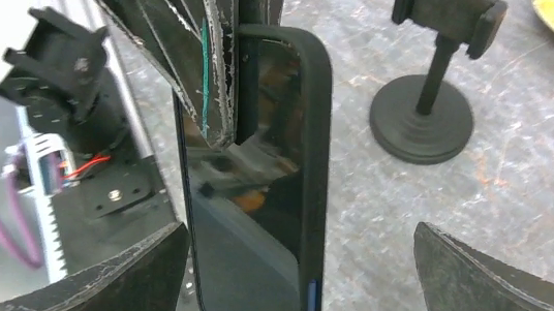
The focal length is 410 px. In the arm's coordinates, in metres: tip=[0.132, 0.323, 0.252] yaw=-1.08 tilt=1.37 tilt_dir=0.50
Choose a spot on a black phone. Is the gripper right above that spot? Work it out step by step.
Black phone: pixel (256, 191)
Where the gripper would land: (301, 232)
Offset right in the image ≈ -0.015 m
Offset up in the image ≈ 0.014 m
Image right, in the arm's axes = (cos(yaw), sin(yaw)) = (cos(-1.08), sin(-1.08)) = (0.471, -0.882)
Image up, in the arm's axes = (-sin(yaw), cos(yaw)) = (0.882, 0.471)
Move = offset right × image right + offset up × image up = -0.015 × (0.471, -0.882) + 0.014 × (0.882, 0.471) = (0.005, 0.020) m
Goal = tip + move = (0.132, 0.323) + (0.005, 0.020) = (0.137, 0.343) m
Distance to move = √(0.005² + 0.020²) = 0.021 m
Lined up (within 0.02 m)? 0.021 ≥ 0.02, so no
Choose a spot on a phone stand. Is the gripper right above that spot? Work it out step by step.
Phone stand: pixel (422, 118)
Where the gripper would land: (301, 232)
Offset right in the image ≈ 0.115 m
Offset up in the image ≈ 0.206 m
Image right, in the arm's axes = (cos(yaw), sin(yaw)) = (cos(-1.08), sin(-1.08)) = (0.471, -0.882)
Image up, in the arm's axes = (-sin(yaw), cos(yaw)) = (0.882, 0.471)
Move = offset right × image right + offset up × image up = 0.115 × (0.471, -0.882) + 0.206 × (0.882, 0.471) = (0.236, -0.004) m
Goal = tip + move = (0.132, 0.323) + (0.236, -0.004) = (0.368, 0.319) m
Distance to move = √(0.236² + (-0.004)²) = 0.236 m
Lined up (within 0.02 m)? 0.236 ≥ 0.02, so no
